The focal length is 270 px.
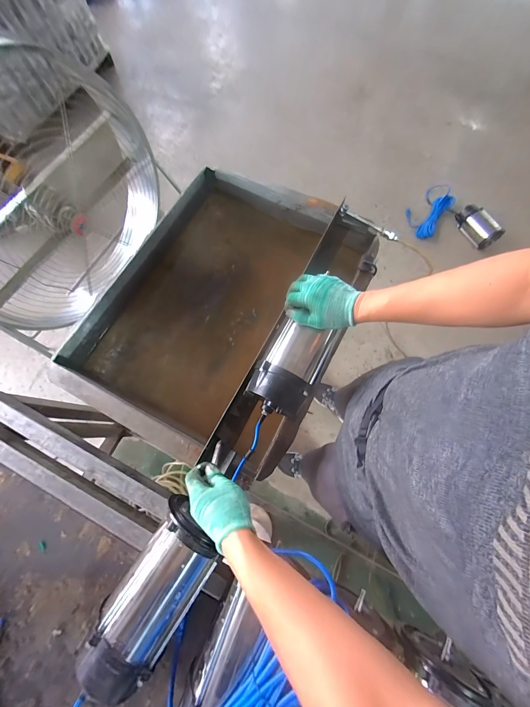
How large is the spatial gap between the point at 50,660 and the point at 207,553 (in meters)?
0.376

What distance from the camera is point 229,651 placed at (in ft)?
1.287

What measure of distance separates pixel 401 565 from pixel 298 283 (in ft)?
1.504

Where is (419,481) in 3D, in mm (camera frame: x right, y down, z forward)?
(166, 138, 289)

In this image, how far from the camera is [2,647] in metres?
0.486

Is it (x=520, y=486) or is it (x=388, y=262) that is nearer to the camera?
(x=520, y=486)

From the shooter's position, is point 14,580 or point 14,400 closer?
point 14,580

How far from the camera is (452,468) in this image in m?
0.256

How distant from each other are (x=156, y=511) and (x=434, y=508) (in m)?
0.504

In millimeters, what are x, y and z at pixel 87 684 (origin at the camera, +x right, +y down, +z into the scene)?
(-251, 468, 380)

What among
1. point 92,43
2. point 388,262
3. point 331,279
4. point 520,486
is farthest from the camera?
point 92,43

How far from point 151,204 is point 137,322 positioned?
0.542 m

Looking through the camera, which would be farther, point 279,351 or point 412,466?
point 279,351

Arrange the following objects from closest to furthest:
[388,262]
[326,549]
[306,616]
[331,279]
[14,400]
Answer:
1. [306,616]
2. [331,279]
3. [14,400]
4. [326,549]
5. [388,262]

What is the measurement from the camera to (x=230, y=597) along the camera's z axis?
42.7 cm

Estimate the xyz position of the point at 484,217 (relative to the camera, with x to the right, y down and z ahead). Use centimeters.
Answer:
(123.0, -76.4, 150.6)

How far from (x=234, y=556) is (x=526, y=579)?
0.979ft

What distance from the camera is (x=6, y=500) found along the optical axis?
54.3 centimetres

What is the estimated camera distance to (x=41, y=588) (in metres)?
0.507

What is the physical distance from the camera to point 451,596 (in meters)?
0.294

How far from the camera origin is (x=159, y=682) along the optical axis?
18.88 inches

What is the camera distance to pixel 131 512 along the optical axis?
56.6 centimetres

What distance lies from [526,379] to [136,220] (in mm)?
1255
